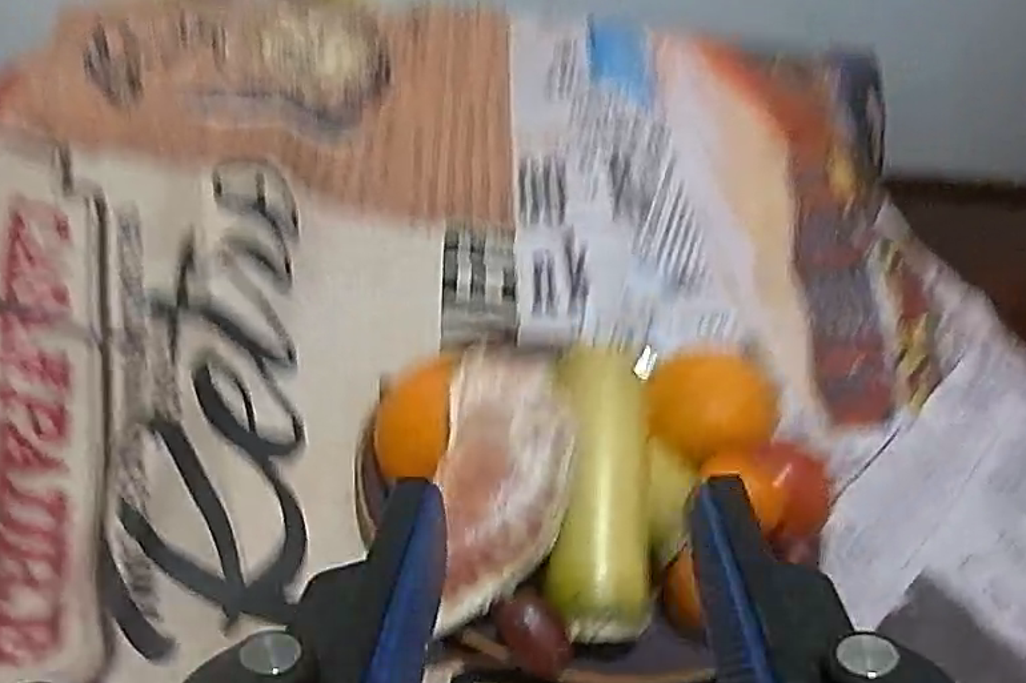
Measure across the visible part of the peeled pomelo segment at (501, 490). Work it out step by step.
True size ≈ 8.7 cm
Endpoints: (490, 608), (515, 356)
Apparent size = √((515 - 490)² + (608 - 356)²) = 253 px
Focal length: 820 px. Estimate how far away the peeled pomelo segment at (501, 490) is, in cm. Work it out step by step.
Depth = focal length × true size / apparent size = 820 × 8.7 / 253 = 28.2 cm
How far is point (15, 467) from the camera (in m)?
0.26
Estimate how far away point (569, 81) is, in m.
0.60
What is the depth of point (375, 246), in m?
0.45
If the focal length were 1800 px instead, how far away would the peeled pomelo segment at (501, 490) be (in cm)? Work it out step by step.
Depth = focal length × true size / apparent size = 1800 × 8.7 / 253 = 61.9 cm
